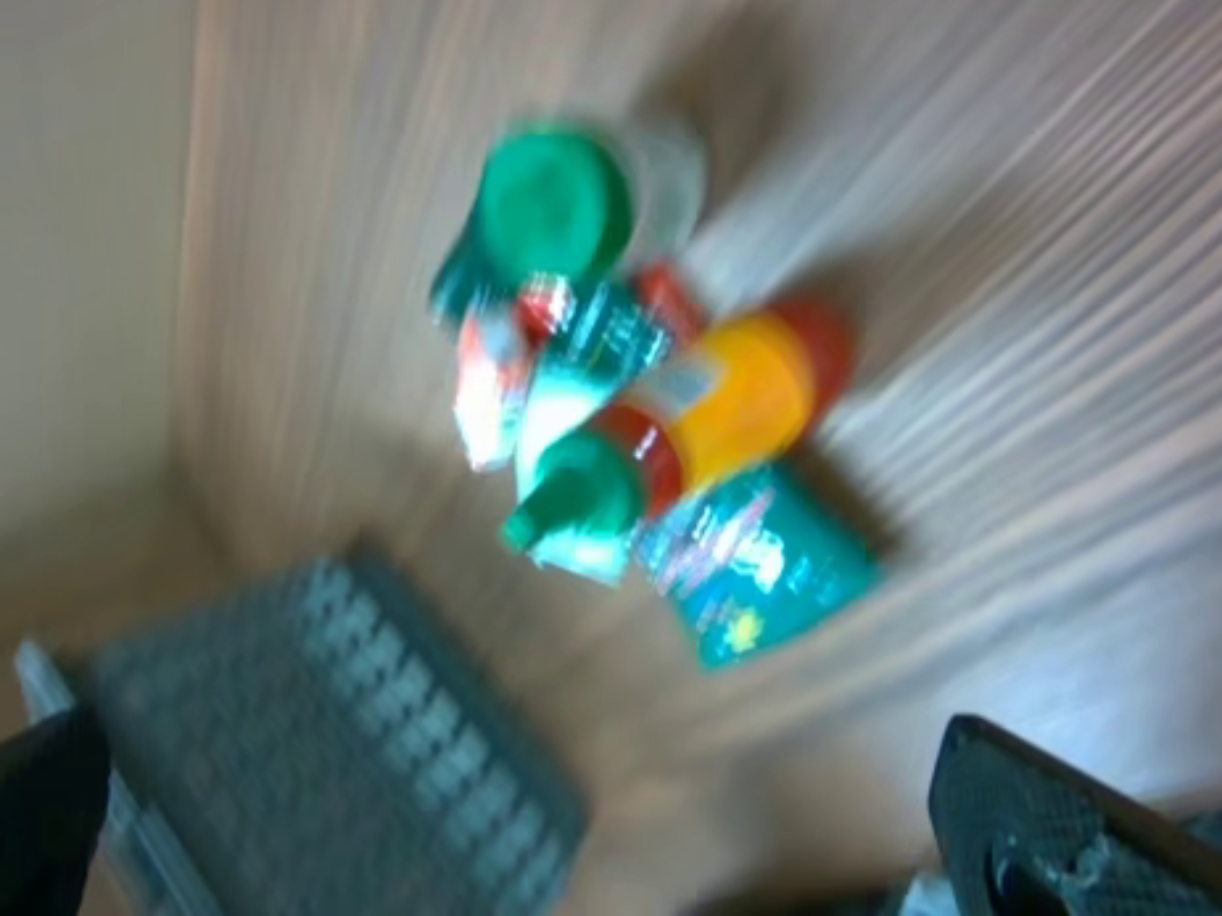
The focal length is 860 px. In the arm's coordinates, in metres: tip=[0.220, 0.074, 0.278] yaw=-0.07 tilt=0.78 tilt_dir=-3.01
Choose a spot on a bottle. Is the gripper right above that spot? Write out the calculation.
Bottle: pixel (724, 405)
Spot straight below the gripper: (1161, 196)
Gap right in the picture ≈ -0.091 m
Gap up in the picture ≈ -0.076 m
Picture right, in the arm's axes = (cos(yaw), sin(yaw)) = (cos(-0.07), sin(-0.07)) = (0.998, -0.070)
Picture up, in the arm's axes = (-sin(yaw), cos(yaw)) = (0.070, 0.998)
Move = gap right × picture right + gap up × picture up = -0.091 × (0.998, -0.070) + (-0.076) × (0.070, 0.998) = (-0.096, -0.069) m
Goal = tip + move = (0.220, 0.074) + (-0.096, -0.069) = (0.124, 0.005) m
Length of the move = √((-0.096)² + (-0.069)²) = 0.118 m
Lined up (within 0.02 m)? 0.118 ≥ 0.02, so no
